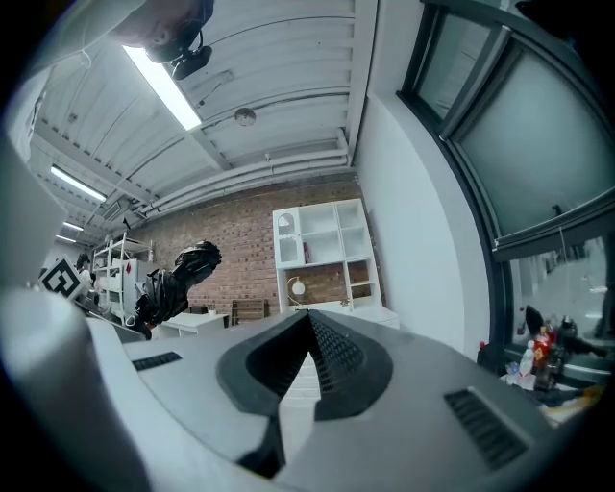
How far off is point (217, 233) from whoever took this picture? Reply in plain English. Answer: Point (217, 233) has a depth from the camera of 2.01 metres.
Report the depth value at point (400, 203). Reply in plain English. Answer: Relative to the camera, point (400, 203) sits at a depth of 1.04 metres.
I need to know which of point (225, 244) and point (328, 121) is farther from the camera. Reply in plain English. Answer: Of point (225, 244) and point (328, 121), the one with the larger depth is point (225, 244).
Could you estimate how far point (445, 236) is from the camera? Reply in plain English. Answer: Relative to the camera, point (445, 236) sits at a depth of 0.62 metres.
Camera distance of point (338, 309)? Reply in plain English. Answer: The distance between the lens and point (338, 309) is 1.43 metres.
Guess how far point (291, 129) is from the lens. Reply in plain English. Answer: Point (291, 129) appears at a camera distance of 1.60 metres.
